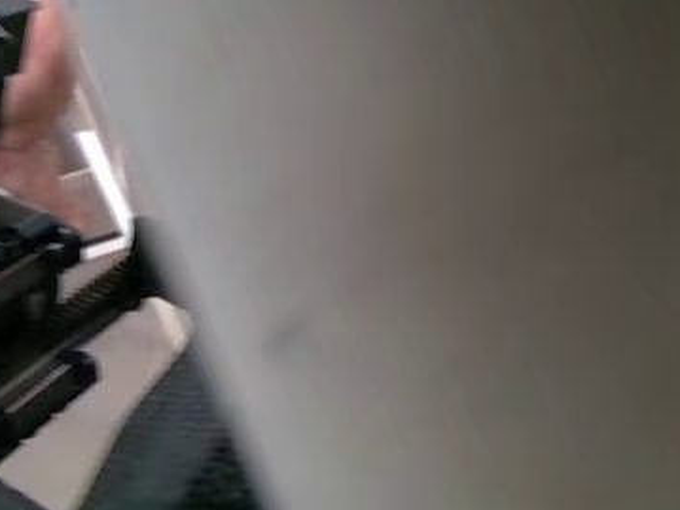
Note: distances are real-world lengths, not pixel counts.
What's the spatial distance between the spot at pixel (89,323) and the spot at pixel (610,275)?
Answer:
18.1 centimeters
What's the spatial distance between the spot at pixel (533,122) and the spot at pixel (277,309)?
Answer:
2.5 centimeters
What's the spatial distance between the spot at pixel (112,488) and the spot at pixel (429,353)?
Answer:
2.9 centimeters
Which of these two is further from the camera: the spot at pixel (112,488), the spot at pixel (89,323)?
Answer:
the spot at pixel (89,323)
